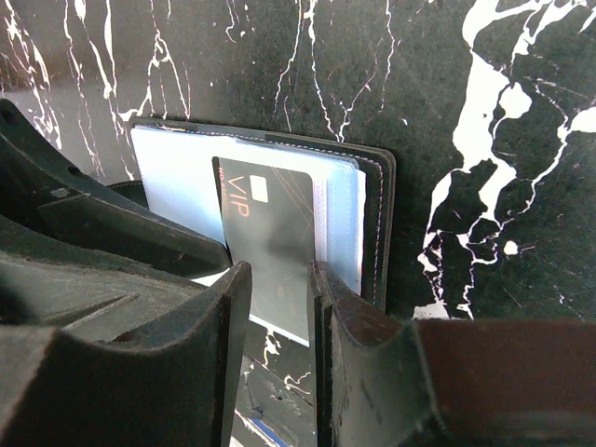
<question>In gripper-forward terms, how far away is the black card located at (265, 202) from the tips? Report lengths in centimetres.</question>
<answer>2.5 cm.</answer>
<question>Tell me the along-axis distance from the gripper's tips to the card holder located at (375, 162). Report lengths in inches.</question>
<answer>0.5 in.</answer>
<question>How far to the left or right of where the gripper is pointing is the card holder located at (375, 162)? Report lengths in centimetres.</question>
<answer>3.4 cm right.</answer>
